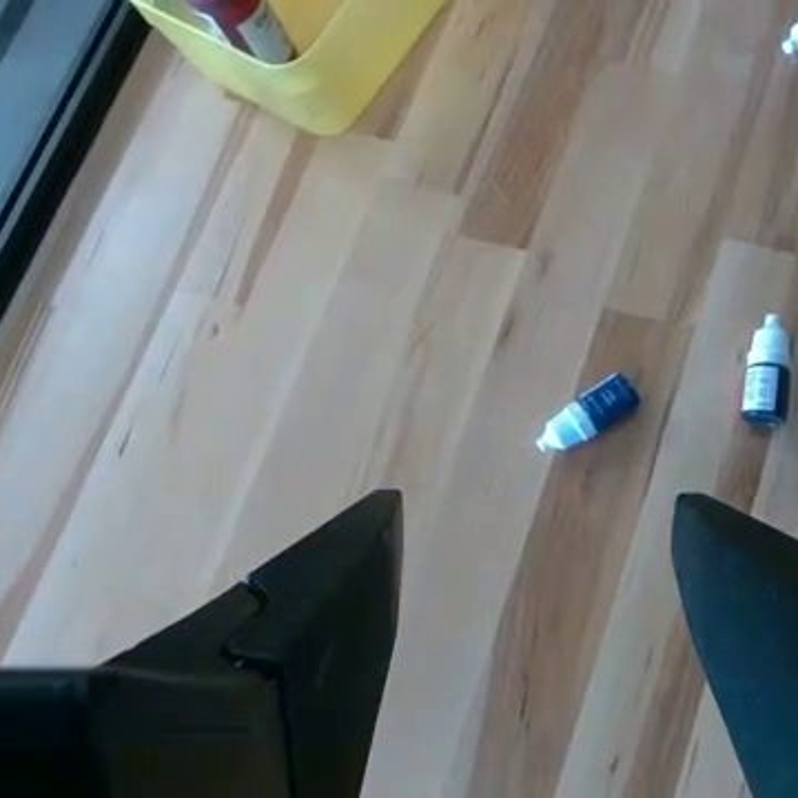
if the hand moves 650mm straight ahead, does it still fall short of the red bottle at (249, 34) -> No.
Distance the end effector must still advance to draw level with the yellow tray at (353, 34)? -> 30.9cm.
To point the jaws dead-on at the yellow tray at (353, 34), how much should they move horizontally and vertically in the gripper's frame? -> Left 7.7cm / up 10.9cm.
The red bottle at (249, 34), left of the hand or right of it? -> Left.
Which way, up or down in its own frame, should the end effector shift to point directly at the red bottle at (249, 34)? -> Up.
